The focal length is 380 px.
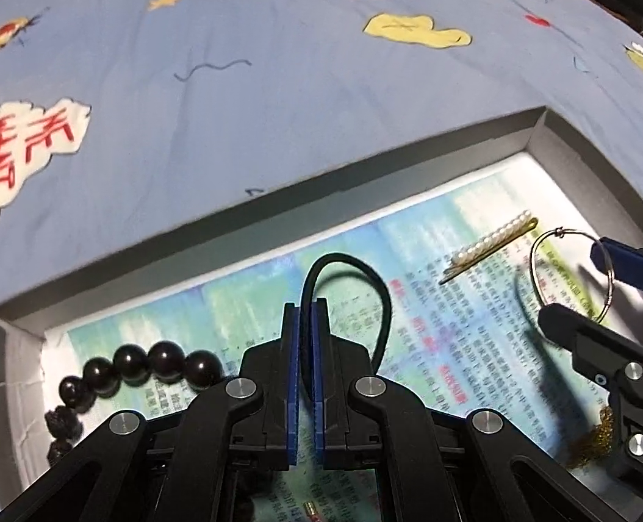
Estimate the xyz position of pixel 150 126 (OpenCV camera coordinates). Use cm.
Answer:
(-10.4, -8.0, 20.1)

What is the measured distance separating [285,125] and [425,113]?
3.52 inches

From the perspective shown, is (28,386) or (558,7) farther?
(558,7)

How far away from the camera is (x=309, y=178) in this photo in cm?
14.0

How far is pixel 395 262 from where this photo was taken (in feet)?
0.524

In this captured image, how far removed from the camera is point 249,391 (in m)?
0.075

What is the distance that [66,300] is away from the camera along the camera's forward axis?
4.87 inches

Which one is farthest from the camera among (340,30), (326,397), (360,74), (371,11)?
(371,11)

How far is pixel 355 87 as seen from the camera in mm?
229

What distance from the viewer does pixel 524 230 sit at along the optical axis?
16.9 centimetres

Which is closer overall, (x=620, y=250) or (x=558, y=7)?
(x=620, y=250)

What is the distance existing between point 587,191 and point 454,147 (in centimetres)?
8.6

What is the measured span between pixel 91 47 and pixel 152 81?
4.63 inches

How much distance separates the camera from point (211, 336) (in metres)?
0.139

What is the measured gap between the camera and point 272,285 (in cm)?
15.2

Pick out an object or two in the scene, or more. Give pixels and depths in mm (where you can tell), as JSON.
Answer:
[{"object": "blue cartoon bedsheet", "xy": [186, 63], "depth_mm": 239}, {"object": "black hair tie", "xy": [357, 271]}]

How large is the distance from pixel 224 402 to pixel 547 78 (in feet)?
1.144

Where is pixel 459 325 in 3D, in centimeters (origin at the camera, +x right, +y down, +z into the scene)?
(5.6, 2.7, 14.6)
